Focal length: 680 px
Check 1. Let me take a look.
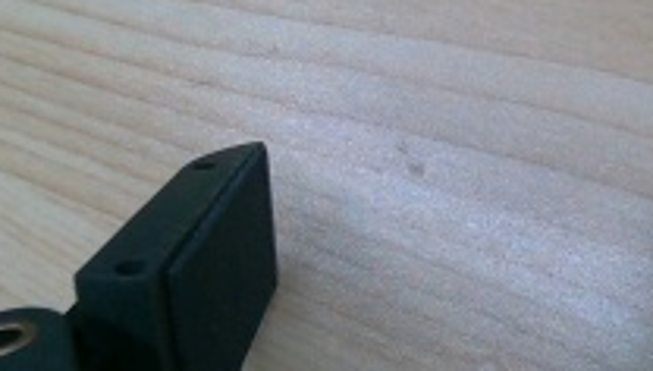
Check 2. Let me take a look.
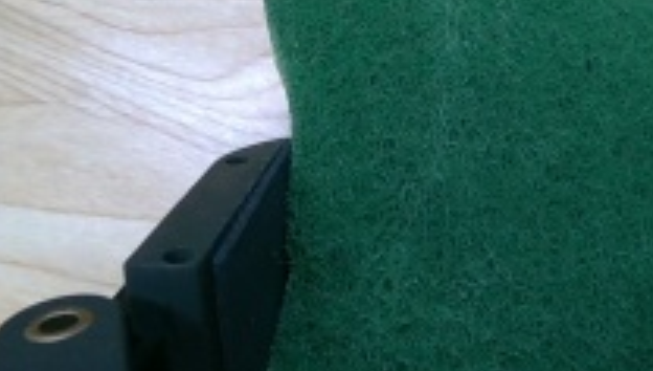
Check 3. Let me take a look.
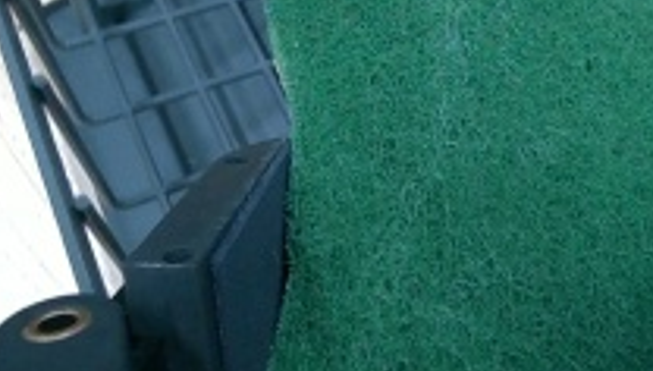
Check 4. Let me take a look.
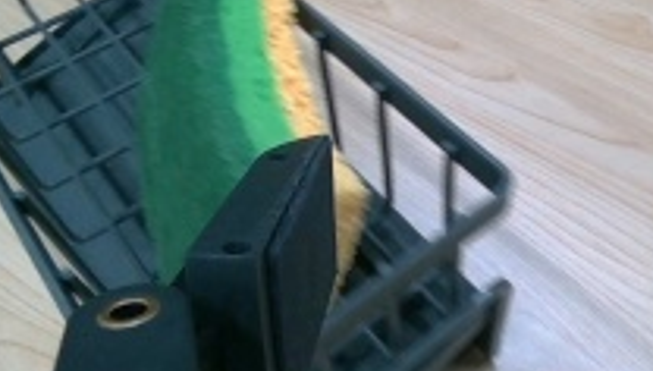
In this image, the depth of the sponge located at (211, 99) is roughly 16.3 cm.
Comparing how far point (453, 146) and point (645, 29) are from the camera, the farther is point (645, 29).
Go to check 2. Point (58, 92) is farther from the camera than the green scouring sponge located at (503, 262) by 6.6 cm.
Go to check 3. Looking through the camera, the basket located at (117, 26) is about 23.0 cm away.
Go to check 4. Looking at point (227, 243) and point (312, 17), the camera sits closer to point (227, 243).
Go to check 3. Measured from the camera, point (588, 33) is 9.0 cm away.
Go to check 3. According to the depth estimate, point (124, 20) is 23.7 cm from the camera.
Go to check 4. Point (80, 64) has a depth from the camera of 30.8 cm.
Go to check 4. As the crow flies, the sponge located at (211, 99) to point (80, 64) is 16.7 cm.
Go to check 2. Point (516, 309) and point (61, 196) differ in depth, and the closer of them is point (516, 309).
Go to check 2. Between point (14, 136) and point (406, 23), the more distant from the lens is point (14, 136).
